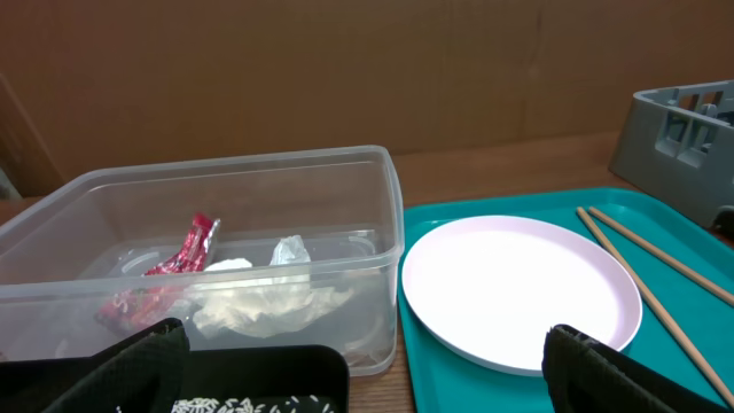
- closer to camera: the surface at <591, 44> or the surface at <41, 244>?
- The surface at <41, 244>.
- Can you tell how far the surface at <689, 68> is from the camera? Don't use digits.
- Five hundred ninety-four millimetres.
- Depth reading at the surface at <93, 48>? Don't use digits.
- Five hundred twenty-five millimetres.
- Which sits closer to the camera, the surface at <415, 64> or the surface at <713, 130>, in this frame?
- The surface at <713, 130>.
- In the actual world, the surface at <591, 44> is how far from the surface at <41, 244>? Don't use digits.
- Seven hundred twenty-five millimetres.
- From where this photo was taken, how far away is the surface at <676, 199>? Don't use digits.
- Four hundred twenty-one millimetres.
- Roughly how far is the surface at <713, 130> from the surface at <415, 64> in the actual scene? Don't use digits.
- Three hundred sixty millimetres.
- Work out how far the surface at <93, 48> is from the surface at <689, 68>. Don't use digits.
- Nine hundred thirteen millimetres.
